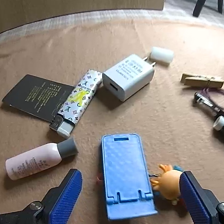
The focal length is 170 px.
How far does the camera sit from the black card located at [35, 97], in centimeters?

16.9 cm.

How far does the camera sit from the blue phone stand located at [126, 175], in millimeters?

131 mm.

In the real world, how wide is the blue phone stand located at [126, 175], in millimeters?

37 mm.

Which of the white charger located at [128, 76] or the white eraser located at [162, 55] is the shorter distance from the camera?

The white charger.

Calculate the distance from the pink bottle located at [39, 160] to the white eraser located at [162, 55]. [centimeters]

18.9 cm.

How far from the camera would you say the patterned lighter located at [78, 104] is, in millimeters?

160 mm.

